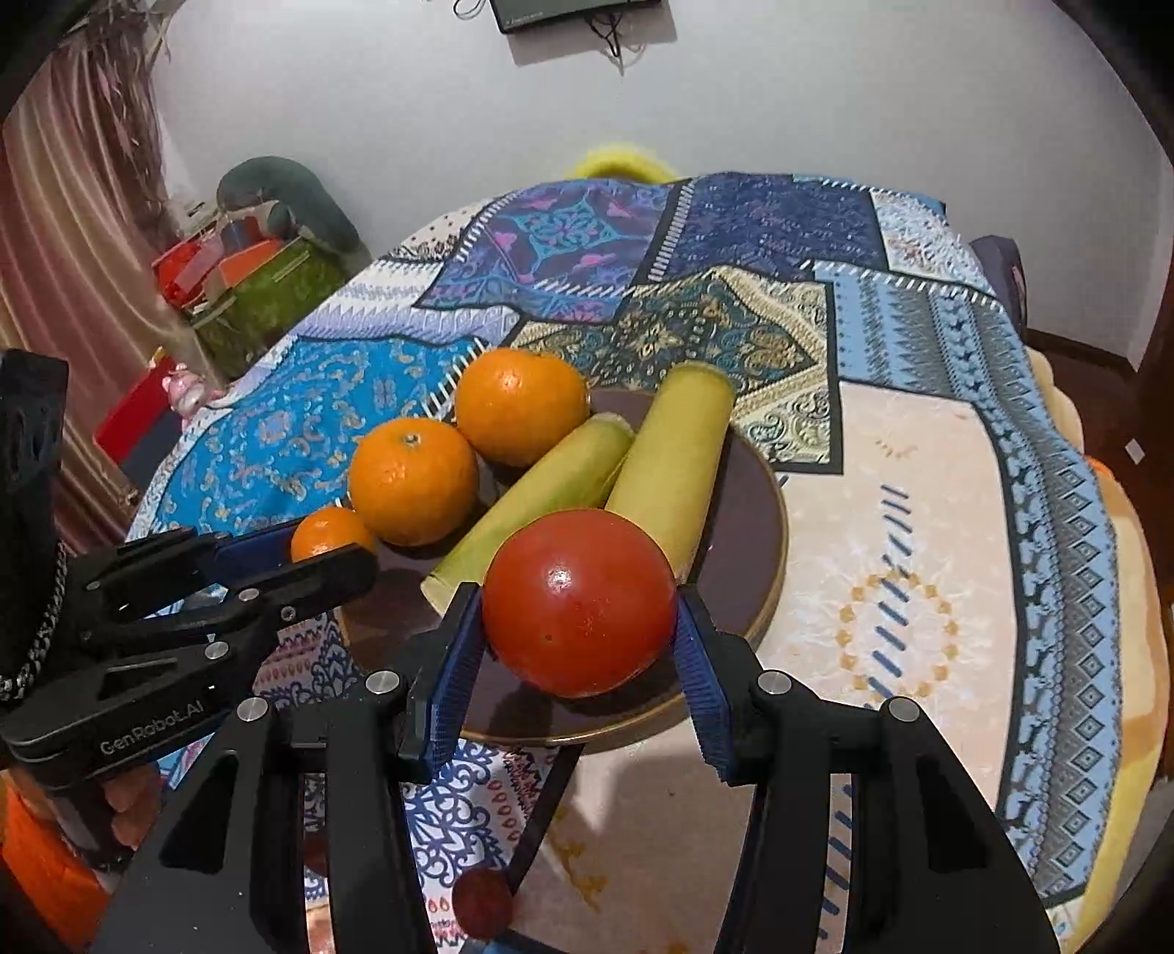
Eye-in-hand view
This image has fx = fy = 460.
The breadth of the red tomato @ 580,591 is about 0.048 m.
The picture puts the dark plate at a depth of 0.157 m.
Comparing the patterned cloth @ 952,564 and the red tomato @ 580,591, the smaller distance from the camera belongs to the red tomato.
